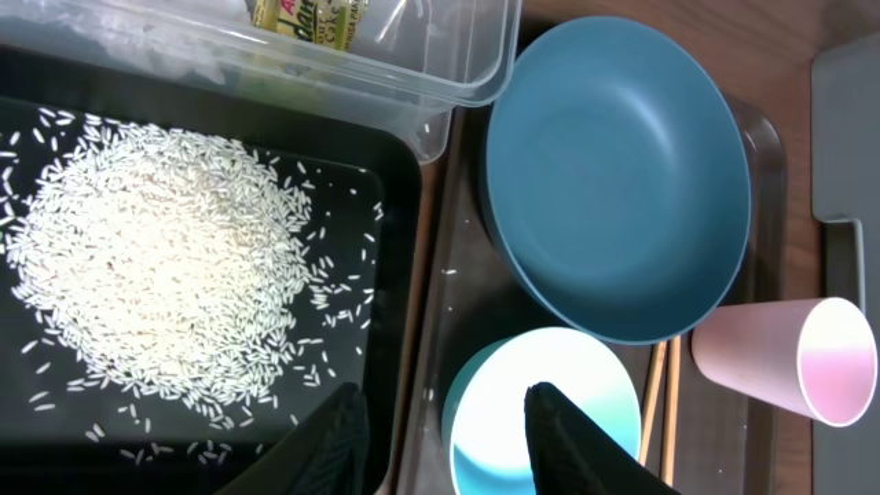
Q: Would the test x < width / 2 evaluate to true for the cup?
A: no
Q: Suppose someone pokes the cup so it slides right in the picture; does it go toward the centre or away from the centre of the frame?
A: away from the centre
